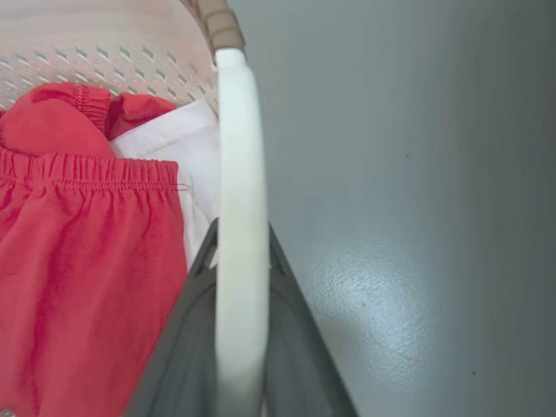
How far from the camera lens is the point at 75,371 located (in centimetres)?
15.2

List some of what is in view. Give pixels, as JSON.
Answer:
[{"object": "white cloth", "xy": [173, 143]}]

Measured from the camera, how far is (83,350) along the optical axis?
0.501 ft

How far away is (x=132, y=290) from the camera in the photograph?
167 mm

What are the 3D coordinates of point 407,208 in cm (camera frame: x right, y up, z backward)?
(7.9, 0.0, -21.6)

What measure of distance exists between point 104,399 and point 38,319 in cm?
5.3

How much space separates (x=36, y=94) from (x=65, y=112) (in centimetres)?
2.8

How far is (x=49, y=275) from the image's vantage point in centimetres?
15.3

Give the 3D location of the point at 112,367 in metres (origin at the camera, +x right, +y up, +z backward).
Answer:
(-0.084, -0.082, -0.159)

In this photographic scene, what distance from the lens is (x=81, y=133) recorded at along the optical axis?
0.17 metres

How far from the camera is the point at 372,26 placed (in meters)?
0.23

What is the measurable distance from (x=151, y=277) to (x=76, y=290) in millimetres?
38

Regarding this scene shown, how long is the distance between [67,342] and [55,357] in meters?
0.01

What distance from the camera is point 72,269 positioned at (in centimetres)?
15.7

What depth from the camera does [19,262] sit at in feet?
0.51
